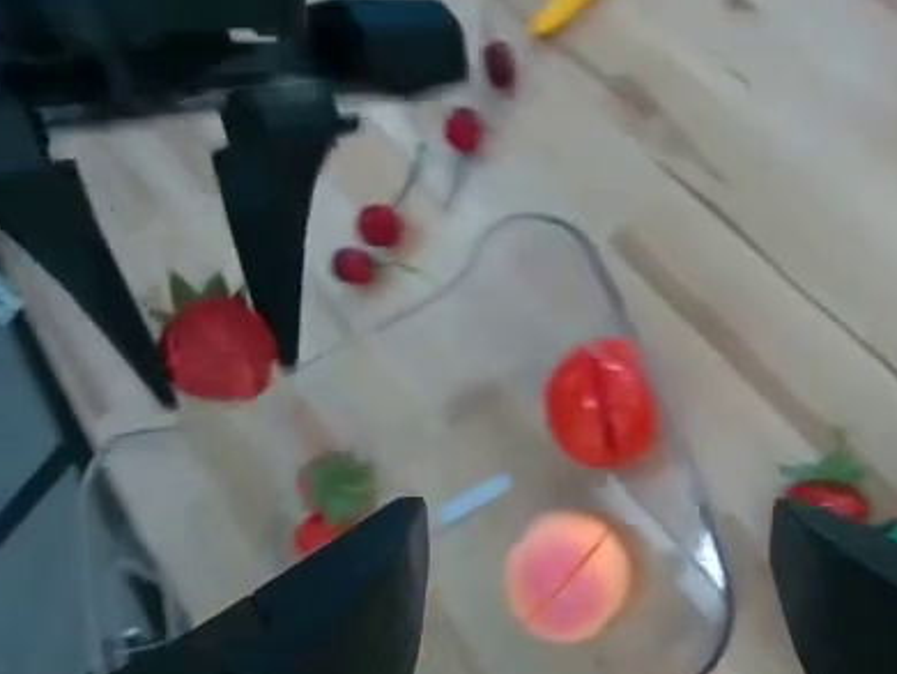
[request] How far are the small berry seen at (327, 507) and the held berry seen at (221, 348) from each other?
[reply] 0.187 metres
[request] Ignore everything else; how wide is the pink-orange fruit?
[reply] 0.053 metres
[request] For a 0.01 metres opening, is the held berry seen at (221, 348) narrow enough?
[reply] no
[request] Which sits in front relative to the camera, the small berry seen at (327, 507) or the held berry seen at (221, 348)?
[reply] the held berry
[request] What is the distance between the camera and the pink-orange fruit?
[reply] 0.303 metres
